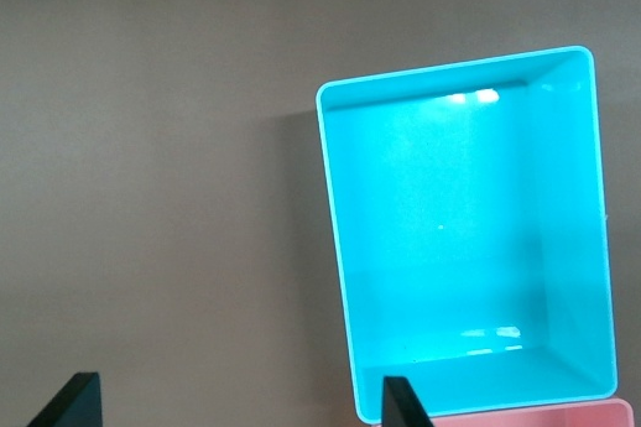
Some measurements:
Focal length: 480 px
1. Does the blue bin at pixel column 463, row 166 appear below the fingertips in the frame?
no
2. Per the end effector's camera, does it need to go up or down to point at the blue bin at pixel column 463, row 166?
up
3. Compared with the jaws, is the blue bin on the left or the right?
right
